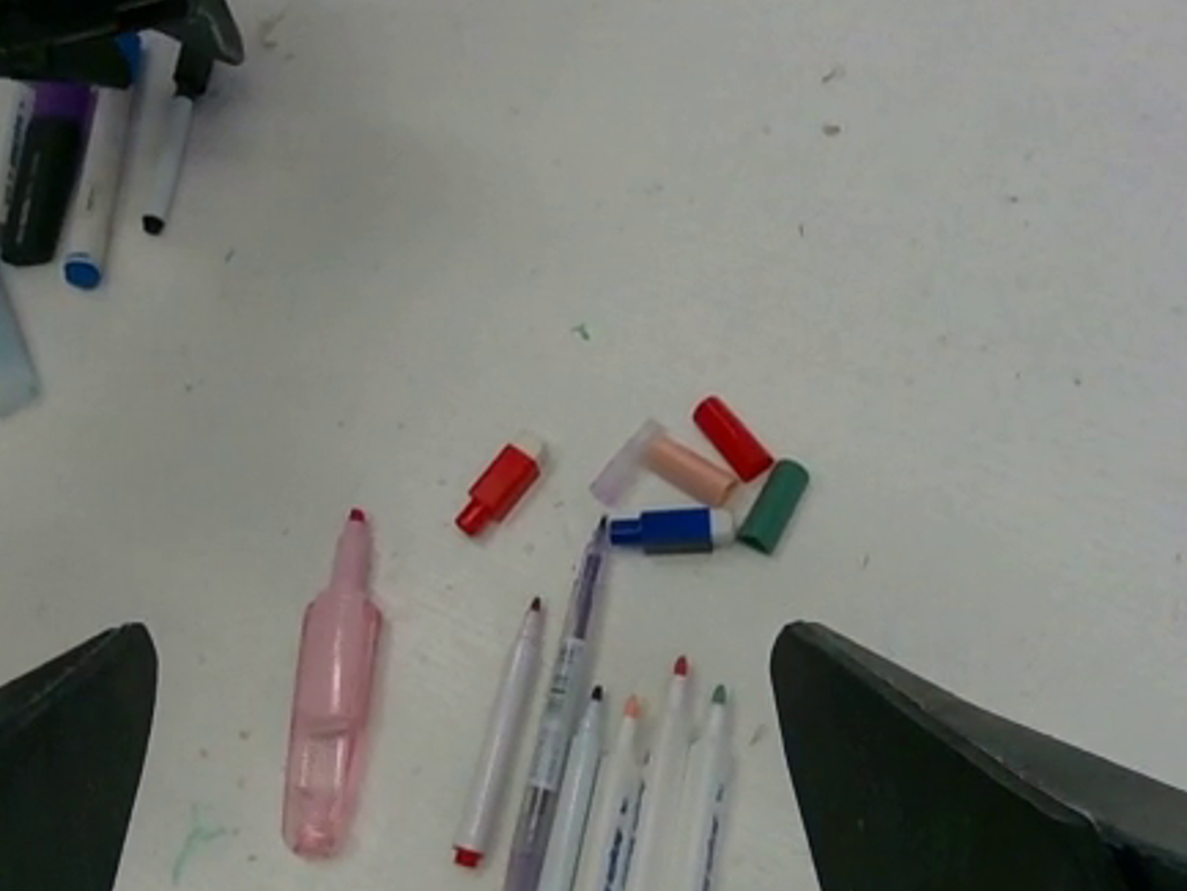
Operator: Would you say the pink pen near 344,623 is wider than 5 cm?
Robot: No.
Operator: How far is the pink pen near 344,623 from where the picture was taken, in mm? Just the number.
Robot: 361
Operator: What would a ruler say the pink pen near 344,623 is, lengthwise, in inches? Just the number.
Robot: 4.6
